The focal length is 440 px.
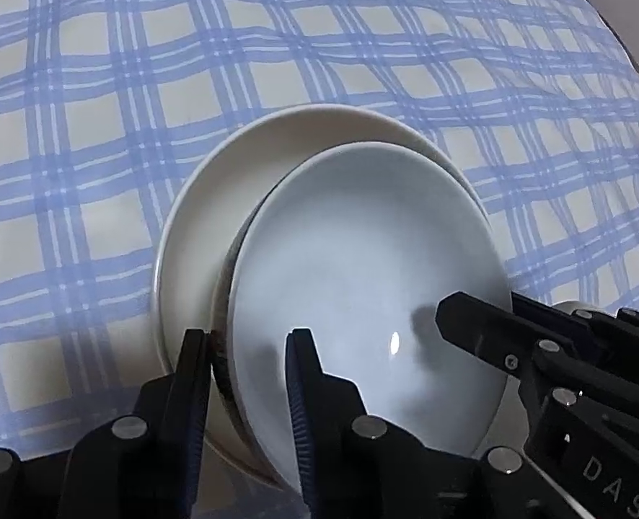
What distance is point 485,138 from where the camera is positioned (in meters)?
0.266

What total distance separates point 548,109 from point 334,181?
0.259 meters

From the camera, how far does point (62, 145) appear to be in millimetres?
180

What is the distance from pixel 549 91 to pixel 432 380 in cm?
29.6

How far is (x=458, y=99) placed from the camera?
0.273 metres

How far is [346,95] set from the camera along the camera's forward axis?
0.234 m

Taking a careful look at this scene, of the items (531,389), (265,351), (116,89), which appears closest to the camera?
(531,389)

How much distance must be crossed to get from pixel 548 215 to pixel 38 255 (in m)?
0.293

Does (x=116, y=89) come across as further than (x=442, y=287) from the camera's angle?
Yes

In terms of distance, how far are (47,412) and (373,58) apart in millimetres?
266

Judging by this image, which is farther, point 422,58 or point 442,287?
point 422,58

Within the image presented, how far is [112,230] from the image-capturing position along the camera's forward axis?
0.176 metres

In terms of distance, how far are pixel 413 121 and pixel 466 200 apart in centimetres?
10.7

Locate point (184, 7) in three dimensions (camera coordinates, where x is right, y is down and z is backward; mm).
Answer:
(-75, -149, -223)

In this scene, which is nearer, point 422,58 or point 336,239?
point 336,239

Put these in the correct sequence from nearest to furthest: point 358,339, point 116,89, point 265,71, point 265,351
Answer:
point 265,351, point 358,339, point 116,89, point 265,71

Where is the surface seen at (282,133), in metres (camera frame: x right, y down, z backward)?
(-0.012, -0.042, -0.146)

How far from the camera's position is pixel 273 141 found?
0.146 meters

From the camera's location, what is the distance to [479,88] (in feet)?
0.926

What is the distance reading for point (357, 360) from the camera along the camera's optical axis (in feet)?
0.537

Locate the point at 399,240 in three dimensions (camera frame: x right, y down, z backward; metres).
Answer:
(0.029, -0.007, -0.161)

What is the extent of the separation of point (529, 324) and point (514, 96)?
0.221 meters

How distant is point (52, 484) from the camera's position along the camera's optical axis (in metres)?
0.061
